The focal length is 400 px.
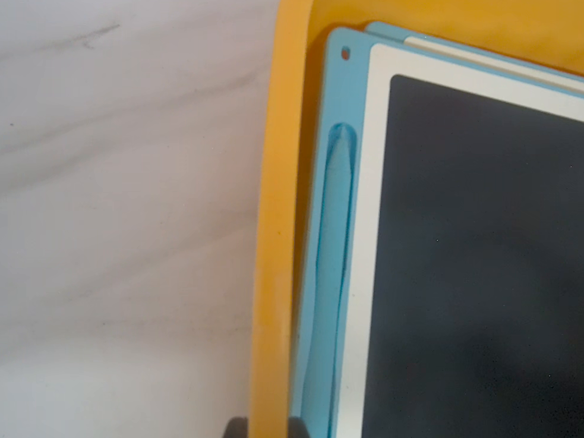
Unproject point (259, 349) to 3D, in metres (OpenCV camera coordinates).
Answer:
(-0.007, 0.026, 0.085)

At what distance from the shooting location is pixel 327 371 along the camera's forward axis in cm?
11.8

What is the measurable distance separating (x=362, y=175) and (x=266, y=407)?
0.237ft

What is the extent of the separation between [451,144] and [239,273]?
86 mm

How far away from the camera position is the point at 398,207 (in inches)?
5.06

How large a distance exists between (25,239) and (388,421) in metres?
0.130

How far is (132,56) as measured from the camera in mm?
151

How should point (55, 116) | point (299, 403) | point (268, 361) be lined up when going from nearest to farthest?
point (268, 361) → point (299, 403) → point (55, 116)

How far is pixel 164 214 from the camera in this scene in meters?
0.147

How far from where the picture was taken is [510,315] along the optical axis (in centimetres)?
13.2

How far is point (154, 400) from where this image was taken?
0.456 feet

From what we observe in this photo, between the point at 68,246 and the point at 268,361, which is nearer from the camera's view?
the point at 268,361

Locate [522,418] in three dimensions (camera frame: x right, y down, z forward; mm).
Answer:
(72, 58, 130)

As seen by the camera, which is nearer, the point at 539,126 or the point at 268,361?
the point at 268,361

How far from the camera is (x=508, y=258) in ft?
0.441

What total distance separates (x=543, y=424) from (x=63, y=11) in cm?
21.2

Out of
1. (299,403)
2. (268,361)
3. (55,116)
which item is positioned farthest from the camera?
(55,116)

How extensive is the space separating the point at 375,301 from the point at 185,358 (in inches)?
2.81

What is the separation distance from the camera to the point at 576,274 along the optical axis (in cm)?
13.9

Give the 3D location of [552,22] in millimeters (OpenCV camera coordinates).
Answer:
(92, -65, 148)

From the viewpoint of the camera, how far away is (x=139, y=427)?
0.448ft

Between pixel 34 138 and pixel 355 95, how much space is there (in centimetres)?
11.2
